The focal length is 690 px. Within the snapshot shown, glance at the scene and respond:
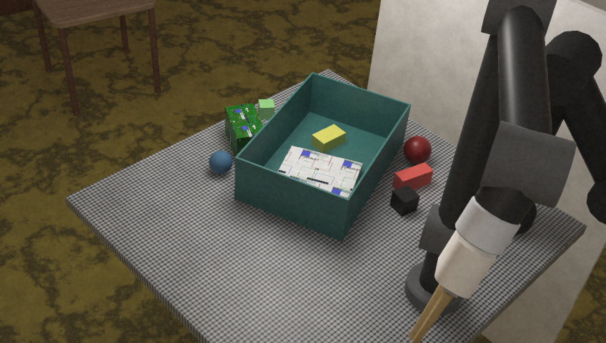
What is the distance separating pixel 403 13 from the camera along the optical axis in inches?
76.71

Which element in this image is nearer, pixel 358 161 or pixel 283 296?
pixel 283 296

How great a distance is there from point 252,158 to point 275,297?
0.342 meters

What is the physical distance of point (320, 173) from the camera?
1.576m

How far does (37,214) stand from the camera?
256.8 cm

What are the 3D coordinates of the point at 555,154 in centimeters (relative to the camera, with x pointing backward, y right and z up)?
(-82.3, 30.0, 2.0)

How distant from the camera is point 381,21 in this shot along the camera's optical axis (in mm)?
2021

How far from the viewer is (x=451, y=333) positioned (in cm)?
129.8

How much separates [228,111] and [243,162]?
0.236 meters

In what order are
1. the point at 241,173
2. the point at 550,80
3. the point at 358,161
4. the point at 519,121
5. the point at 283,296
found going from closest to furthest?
the point at 519,121 → the point at 550,80 → the point at 283,296 → the point at 241,173 → the point at 358,161

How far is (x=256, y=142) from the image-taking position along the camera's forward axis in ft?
4.999

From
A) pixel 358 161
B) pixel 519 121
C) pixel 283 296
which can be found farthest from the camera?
pixel 358 161

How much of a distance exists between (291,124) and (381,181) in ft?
0.875

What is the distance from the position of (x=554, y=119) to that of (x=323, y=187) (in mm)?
505

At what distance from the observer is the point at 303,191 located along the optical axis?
1.417 m

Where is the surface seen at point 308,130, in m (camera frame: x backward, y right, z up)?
(-1.728, 0.013, 0.102)

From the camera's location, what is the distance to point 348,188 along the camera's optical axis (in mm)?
1545

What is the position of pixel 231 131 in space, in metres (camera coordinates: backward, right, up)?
(-1.617, -0.166, 0.094)

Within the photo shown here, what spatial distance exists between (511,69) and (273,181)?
2.059 ft

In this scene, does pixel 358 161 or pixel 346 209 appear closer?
pixel 346 209

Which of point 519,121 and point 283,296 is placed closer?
point 519,121

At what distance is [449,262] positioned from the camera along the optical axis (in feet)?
2.883

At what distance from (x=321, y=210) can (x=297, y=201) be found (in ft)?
0.178
